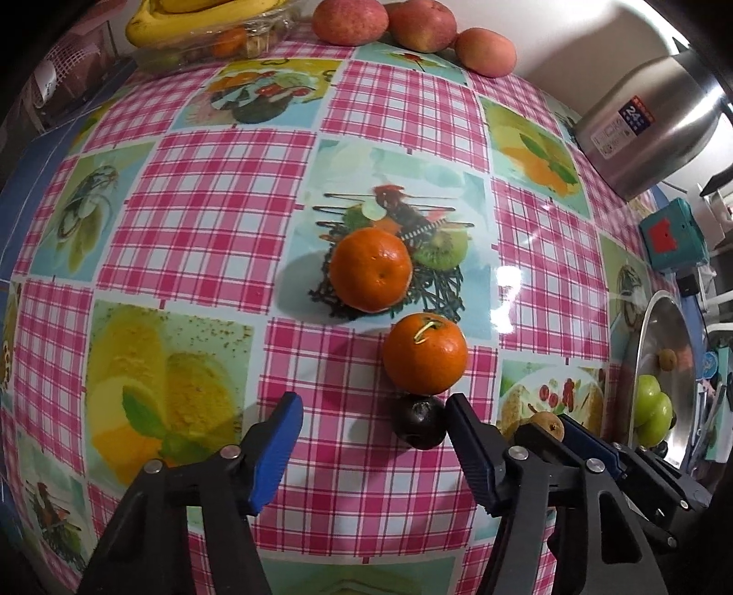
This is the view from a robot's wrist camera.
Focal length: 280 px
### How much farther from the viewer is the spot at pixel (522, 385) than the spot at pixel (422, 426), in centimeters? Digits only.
3.4

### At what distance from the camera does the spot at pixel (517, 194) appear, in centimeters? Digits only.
17.0

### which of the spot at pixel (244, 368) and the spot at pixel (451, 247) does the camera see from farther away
spot at pixel (451, 247)

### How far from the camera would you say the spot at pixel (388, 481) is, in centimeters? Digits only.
12.3

